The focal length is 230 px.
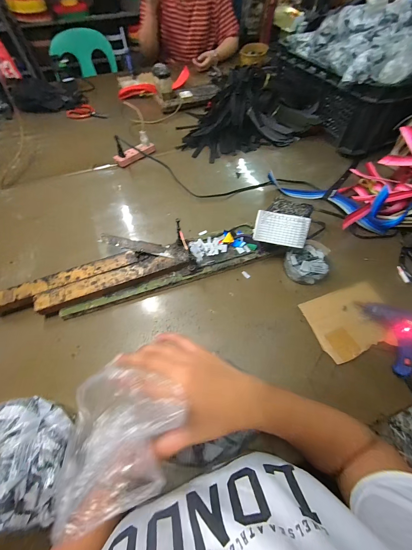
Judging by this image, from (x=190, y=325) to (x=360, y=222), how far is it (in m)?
0.49

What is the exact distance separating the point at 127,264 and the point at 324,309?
16.79 inches

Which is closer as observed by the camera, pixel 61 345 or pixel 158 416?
pixel 158 416

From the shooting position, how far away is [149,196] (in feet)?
2.19

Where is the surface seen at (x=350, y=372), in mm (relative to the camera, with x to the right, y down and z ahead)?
(260, 176, 415)

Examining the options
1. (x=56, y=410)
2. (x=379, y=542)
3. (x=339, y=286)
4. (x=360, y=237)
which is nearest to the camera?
(x=379, y=542)

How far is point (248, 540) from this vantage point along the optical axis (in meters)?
0.18

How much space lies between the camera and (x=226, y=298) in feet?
1.63

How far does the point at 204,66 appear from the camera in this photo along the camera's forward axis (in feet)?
3.95

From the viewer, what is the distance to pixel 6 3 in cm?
153.4

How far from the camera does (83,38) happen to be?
148.4 cm

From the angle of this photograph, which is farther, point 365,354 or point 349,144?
point 349,144

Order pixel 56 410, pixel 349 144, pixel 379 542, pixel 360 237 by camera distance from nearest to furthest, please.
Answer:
1. pixel 379 542
2. pixel 56 410
3. pixel 360 237
4. pixel 349 144

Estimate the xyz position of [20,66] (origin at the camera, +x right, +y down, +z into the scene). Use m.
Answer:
(-1.394, -1.568, 1.735)

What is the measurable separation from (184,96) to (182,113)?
77 mm

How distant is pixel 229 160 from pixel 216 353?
633 mm

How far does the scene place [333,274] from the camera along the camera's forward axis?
520 mm

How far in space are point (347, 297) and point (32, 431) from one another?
59.1cm

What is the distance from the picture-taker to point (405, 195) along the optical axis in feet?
1.91

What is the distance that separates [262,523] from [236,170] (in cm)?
77.6

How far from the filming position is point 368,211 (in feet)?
1.82

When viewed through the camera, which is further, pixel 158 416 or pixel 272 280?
pixel 272 280

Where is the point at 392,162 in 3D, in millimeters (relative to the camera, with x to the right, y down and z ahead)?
(507, -305, 626)
